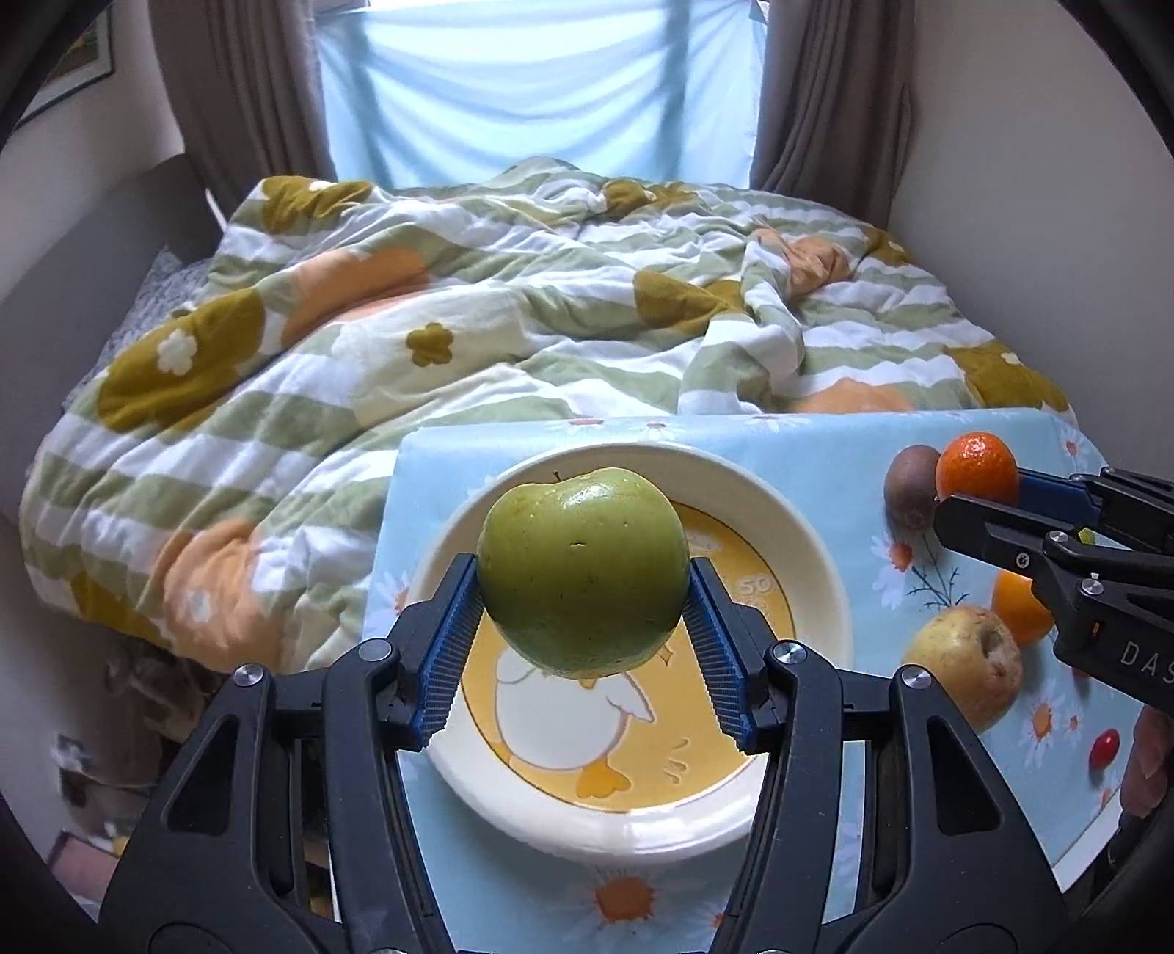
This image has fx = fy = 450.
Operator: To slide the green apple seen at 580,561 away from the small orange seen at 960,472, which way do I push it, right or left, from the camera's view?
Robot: left
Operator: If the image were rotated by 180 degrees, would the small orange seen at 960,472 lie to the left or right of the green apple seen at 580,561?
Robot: left
